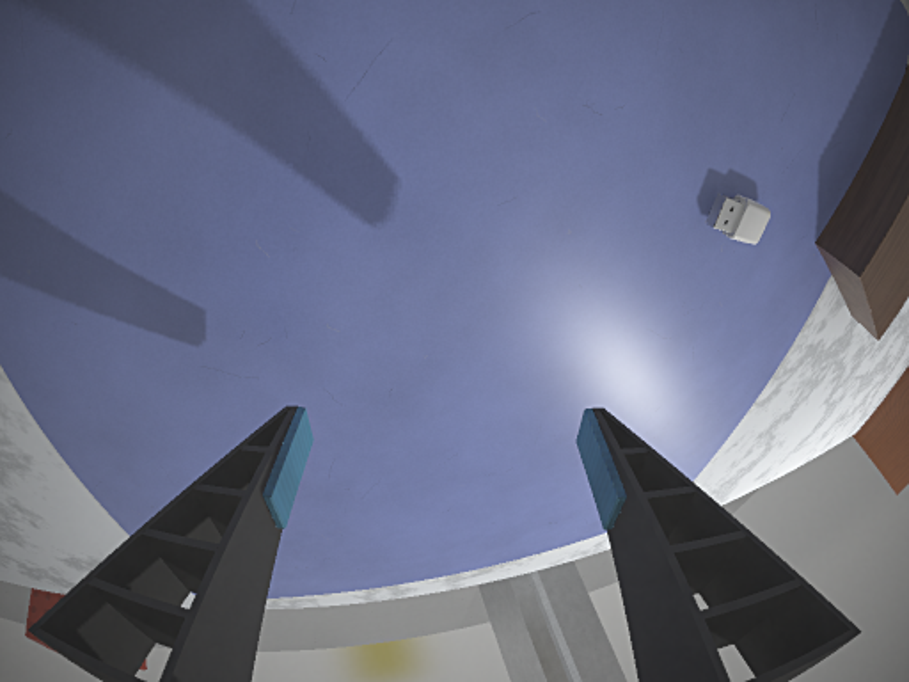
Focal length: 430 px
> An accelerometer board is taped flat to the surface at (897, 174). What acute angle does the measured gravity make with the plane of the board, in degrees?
0 degrees.
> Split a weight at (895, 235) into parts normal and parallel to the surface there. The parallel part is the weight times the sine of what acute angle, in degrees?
1 degree.
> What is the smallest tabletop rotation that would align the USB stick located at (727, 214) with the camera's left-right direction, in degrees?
12 degrees.
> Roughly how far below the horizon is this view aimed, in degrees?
47 degrees.
